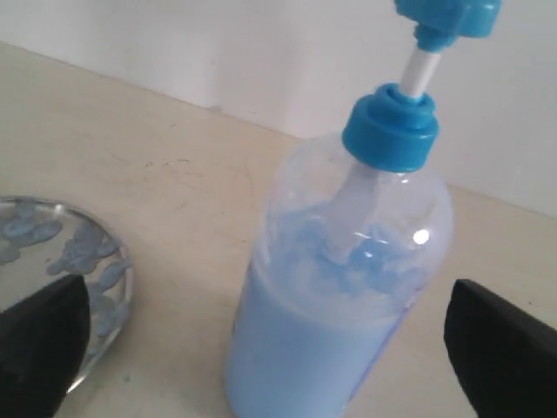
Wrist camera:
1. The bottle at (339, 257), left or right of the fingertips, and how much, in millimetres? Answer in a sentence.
The lateral offset of the bottle at (339, 257) from the gripper fingertips is 25 mm to the right.
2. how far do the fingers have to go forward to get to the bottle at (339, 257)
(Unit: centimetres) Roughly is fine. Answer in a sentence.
Counting only the direction the gripper points, the bottle at (339, 257) is ahead of the jaw tips by 4 cm.
